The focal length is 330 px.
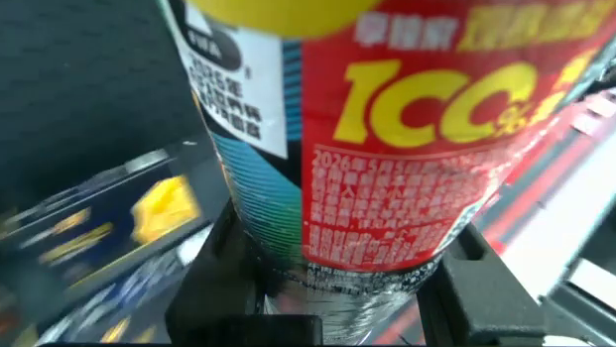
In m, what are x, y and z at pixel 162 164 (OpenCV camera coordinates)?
(-0.155, -0.010, 0.349)

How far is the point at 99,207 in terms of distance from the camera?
32.8 cm

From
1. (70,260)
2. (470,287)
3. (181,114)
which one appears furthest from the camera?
(181,114)

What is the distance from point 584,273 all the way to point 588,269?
0.034ft

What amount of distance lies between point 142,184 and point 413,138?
0.358m

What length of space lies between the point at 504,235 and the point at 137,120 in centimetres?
54.1

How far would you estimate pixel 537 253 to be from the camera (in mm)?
485

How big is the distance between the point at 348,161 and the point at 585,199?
69.6 cm

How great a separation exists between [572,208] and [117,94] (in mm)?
693

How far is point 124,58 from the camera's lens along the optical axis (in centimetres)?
35.2

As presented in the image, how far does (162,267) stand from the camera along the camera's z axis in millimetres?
262

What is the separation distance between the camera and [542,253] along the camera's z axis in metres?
0.486

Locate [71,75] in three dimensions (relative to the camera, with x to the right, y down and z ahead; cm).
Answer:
(-23.7, -9.8, 33.0)

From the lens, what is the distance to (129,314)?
0.785 feet

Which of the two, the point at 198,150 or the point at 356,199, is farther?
the point at 198,150

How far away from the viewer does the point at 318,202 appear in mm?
53

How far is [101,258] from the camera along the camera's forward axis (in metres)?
0.363

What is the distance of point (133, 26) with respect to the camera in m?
0.341

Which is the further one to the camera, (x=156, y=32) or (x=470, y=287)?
(x=156, y=32)

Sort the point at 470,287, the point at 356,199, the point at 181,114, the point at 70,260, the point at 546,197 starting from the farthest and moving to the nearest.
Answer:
the point at 546,197 → the point at 181,114 → the point at 70,260 → the point at 470,287 → the point at 356,199

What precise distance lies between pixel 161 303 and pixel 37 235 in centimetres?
15.0

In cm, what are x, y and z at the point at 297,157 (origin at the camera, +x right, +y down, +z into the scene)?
(-0.2, -0.2, 4.8)

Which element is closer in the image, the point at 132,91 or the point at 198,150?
the point at 132,91
